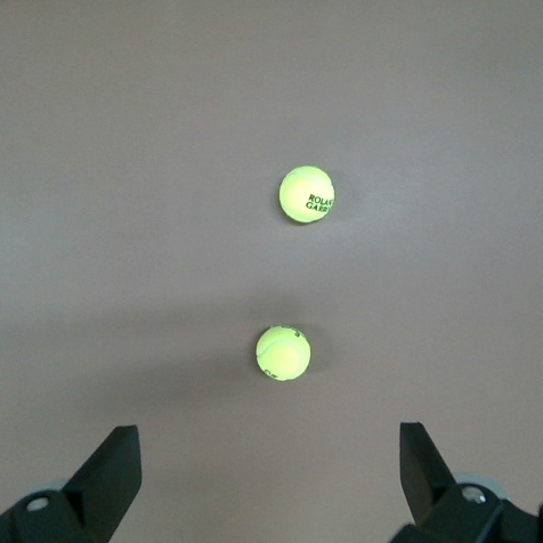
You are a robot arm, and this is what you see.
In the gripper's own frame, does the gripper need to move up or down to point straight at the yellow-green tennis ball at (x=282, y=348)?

Down.

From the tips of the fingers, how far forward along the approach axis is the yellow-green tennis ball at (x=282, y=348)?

~362 millimeters.

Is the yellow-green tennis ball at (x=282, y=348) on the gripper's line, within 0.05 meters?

No.

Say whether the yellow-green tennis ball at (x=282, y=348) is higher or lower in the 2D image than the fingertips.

Higher.

